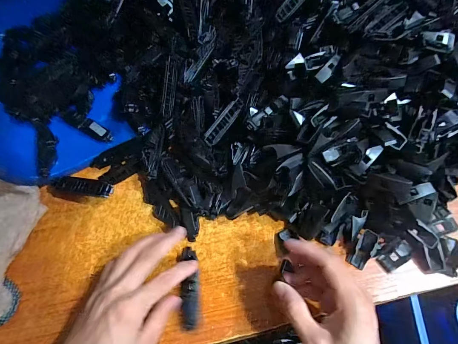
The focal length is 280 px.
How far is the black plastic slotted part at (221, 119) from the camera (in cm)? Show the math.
Edges: (240, 99), (207, 144)
Physical size ≈ 7.0 cm
Apparent size = √((240 − 207)² + (144 − 99)²) = 56 px
Distance = focal length × physical size ÷ apparent size = 280 × 7.0 ÷ 56 = 35.0 cm
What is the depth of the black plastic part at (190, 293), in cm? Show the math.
Edges: (187, 246), (191, 330)
Physical size ≈ 8.9 cm
Apparent size = √((191 − 187)² + (330 − 246)²) = 84 px
Distance = focal length × physical size ÷ apparent size = 280 × 8.9 ÷ 84 = 29.7 cm
